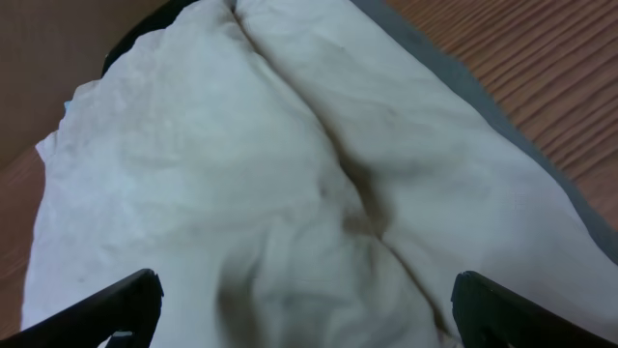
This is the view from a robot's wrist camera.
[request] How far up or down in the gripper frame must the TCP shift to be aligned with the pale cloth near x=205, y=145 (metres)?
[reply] 0.015 m up.
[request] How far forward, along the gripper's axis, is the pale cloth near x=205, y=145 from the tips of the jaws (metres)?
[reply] 0.085 m.
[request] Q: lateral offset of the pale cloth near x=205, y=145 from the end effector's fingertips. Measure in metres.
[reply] 0.054 m to the left.
